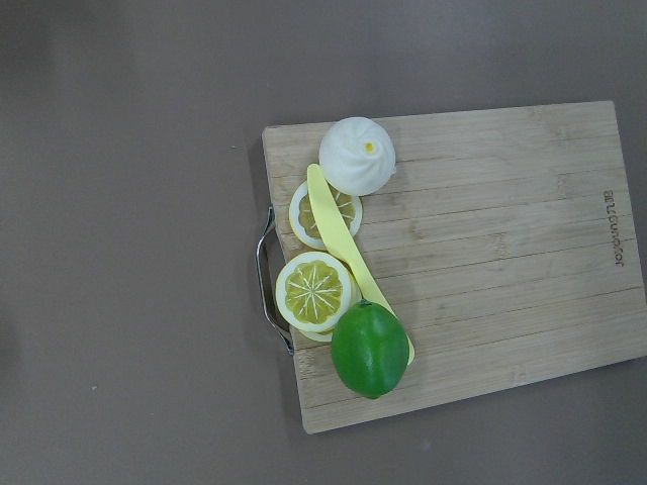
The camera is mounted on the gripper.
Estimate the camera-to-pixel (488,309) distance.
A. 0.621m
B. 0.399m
B
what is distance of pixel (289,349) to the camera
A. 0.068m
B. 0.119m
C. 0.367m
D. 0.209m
C
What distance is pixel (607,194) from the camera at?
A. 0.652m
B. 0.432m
B
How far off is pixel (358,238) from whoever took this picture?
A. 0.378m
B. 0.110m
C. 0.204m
A
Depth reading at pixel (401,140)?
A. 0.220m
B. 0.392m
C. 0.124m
B
